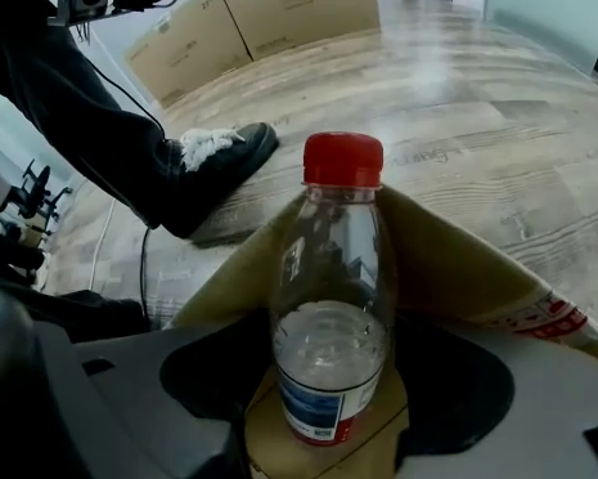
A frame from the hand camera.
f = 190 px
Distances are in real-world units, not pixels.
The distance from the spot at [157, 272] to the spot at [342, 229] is 44.0 centimeters.
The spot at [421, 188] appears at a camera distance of 22.6 centimeters.
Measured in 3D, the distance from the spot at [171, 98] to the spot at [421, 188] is 144.6 centimeters.
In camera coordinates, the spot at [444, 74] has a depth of 29.6 centimeters.
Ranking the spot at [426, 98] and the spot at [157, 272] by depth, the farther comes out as the spot at [157, 272].
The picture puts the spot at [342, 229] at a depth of 6.9 centimeters.
